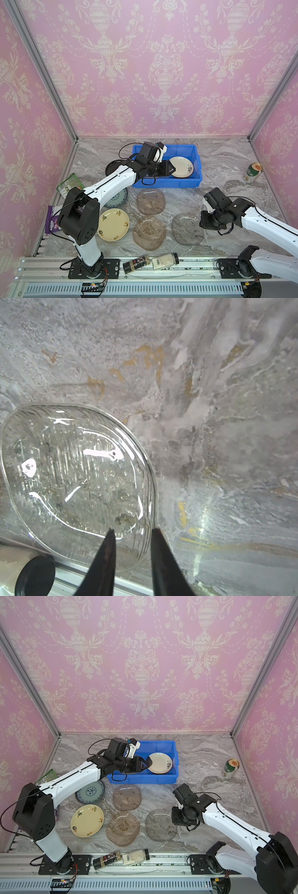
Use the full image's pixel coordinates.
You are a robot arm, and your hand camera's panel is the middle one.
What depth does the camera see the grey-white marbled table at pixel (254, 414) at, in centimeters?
10.6cm
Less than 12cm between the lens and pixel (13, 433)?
No
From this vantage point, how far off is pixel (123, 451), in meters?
0.132m
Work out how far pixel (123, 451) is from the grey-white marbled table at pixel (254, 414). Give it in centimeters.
8.9cm
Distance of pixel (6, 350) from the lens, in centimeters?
12.4cm
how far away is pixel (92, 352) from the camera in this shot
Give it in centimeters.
11.2cm
